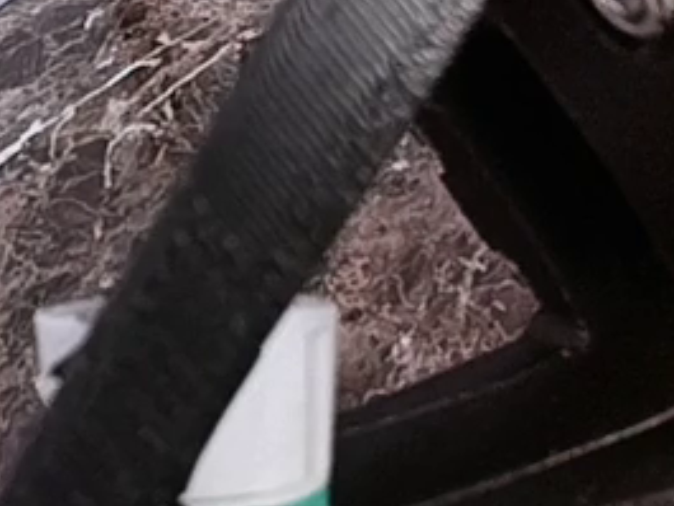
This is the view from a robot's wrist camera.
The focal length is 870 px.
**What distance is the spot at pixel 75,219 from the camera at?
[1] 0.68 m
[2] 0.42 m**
2

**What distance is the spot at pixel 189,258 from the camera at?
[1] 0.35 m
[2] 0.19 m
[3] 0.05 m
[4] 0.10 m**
3

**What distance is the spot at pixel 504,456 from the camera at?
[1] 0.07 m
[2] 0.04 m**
1

